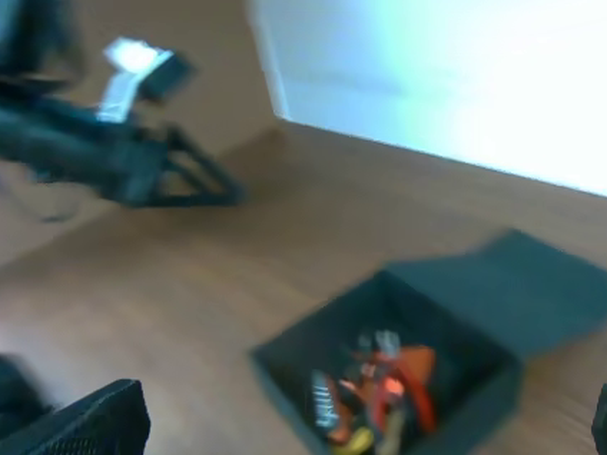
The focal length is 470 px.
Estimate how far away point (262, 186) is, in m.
0.940
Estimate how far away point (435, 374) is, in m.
0.508
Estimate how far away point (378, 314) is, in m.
0.582
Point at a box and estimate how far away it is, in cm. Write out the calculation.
Pixel: (493, 304)
Opposite edges: (400, 262), (502, 421)
Size in the image = √((502 − 400)² + (421 − 262)²) = 189 px
True size ≈ 20.0 cm
Depth = focal length × true size ÷ size in the image = 470 × 20.0 ÷ 189 = 49.7 cm
